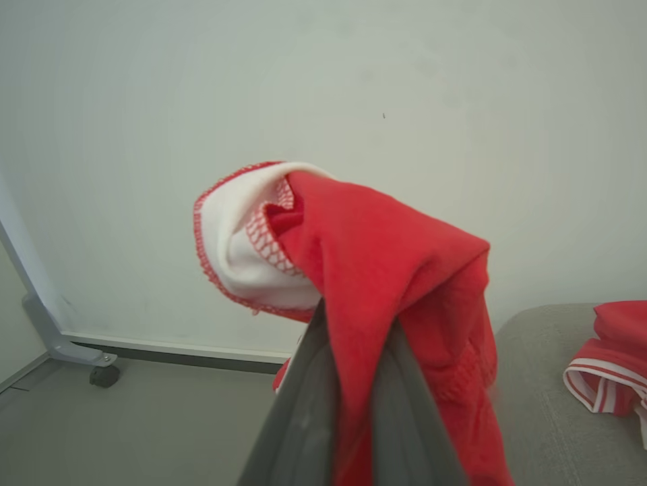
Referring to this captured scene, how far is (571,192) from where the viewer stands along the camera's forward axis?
1.577ft

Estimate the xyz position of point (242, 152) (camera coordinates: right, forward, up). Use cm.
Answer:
(-14.6, 63.3, 16.3)

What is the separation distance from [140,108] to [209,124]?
143mm

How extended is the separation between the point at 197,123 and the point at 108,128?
202 millimetres

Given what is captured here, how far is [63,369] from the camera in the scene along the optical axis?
0.952 meters

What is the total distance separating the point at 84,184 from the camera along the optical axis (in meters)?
0.770

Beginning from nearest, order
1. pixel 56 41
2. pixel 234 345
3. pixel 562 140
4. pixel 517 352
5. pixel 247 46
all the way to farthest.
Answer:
pixel 517 352 → pixel 562 140 → pixel 247 46 → pixel 56 41 → pixel 234 345

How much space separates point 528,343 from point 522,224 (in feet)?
0.751

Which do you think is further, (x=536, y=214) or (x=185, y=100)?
(x=185, y=100)

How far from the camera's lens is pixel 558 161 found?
47.3 cm

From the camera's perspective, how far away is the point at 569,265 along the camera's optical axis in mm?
520

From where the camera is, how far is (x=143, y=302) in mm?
860

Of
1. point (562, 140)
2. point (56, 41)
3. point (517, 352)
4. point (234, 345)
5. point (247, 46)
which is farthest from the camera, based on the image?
point (234, 345)

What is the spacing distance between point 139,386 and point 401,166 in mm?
838

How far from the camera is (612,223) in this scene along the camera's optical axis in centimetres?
47.4

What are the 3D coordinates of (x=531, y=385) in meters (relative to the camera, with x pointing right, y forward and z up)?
(0.239, 0.333, -0.164)

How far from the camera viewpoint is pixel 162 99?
2.102ft

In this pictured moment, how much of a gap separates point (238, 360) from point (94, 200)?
0.490 metres

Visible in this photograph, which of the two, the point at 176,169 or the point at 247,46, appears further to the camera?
the point at 176,169

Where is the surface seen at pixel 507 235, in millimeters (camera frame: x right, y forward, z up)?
(322, 537, 15)

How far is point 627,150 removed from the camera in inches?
17.11

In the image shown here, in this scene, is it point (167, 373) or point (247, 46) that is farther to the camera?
point (167, 373)

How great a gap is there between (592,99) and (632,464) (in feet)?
1.537
